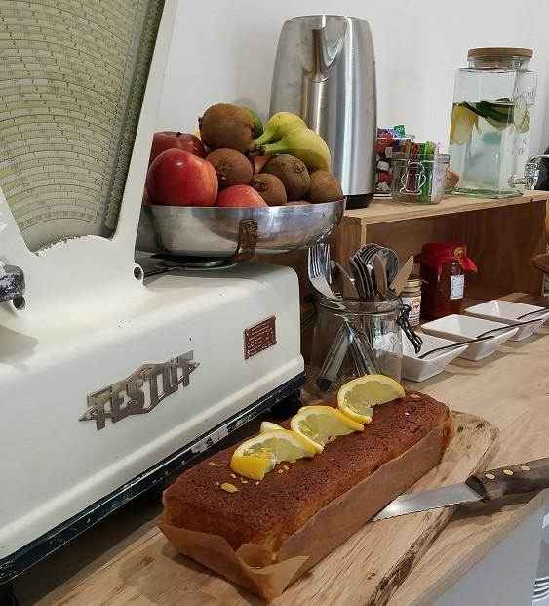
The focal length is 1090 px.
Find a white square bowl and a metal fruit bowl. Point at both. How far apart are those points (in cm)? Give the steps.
White square bowl: at (469, 332), depth ≈ 157.8 cm
Metal fruit bowl: at (229, 227), depth ≈ 111.6 cm
Offset across the image ≈ 35.1 cm
Depth offset = 157.8 − 111.6 = 46.2 cm
Straight-line distance = √(offset across the image² + depth offset²) = √(35.1² + 46.2²) = 58.0 cm
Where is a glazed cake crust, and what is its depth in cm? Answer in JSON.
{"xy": [300, 479], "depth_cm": 101.0}
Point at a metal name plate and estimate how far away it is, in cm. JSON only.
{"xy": [139, 390], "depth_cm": 99.8}
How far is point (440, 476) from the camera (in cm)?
112.1
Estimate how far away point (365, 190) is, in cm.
146.3
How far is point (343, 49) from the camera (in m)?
1.408
